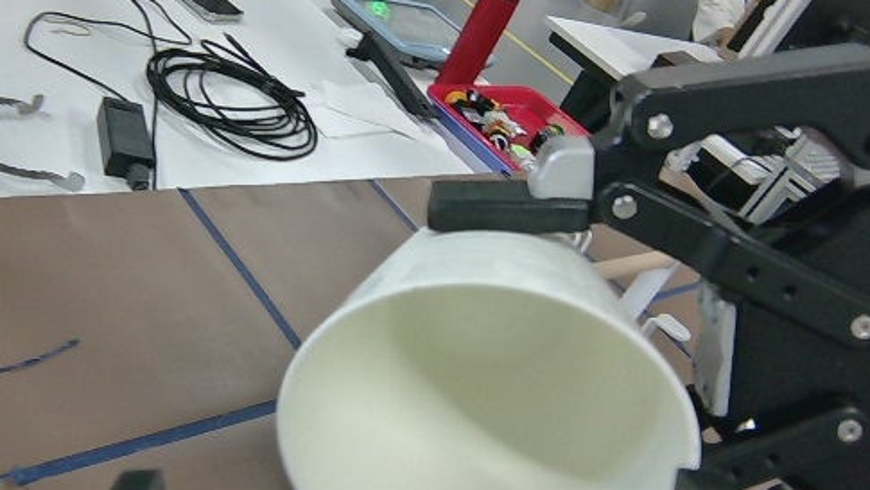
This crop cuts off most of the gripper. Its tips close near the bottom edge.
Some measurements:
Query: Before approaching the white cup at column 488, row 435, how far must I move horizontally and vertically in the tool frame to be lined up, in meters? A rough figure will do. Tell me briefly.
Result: You'd move 0.03 m right and 0.04 m down.
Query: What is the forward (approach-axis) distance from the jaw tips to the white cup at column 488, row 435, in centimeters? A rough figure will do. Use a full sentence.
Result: The approach-axis offset between the TCP and the white cup at column 488, row 435 is 11 cm.
